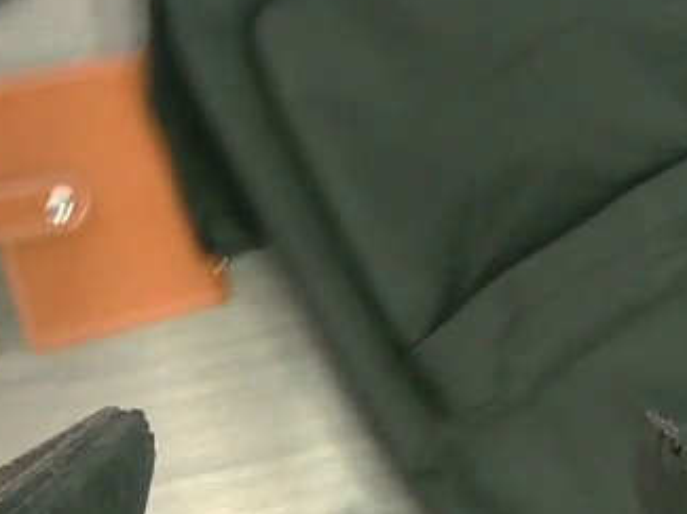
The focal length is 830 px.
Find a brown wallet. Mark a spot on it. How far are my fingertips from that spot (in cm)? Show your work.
Where the fingertips would meet: pixel (391, 428), depth ≈ 14.9 cm
Brown wallet: pixel (77, 185), depth ≈ 31.9 cm
Forward = object depth - fingertip depth = 31.9 - 14.9 = 17.0 cm
Right of the fingertips ≈ -12.5 cm
Down from the fingertips ≈ -7.2 cm
Straight-line distance = √(forward² + right² + down²) = √(17.0² + (-12.5)² + (-7.2)²) = 22.3 cm
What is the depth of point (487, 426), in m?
0.329
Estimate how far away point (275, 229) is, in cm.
31.0
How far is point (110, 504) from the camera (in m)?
0.128
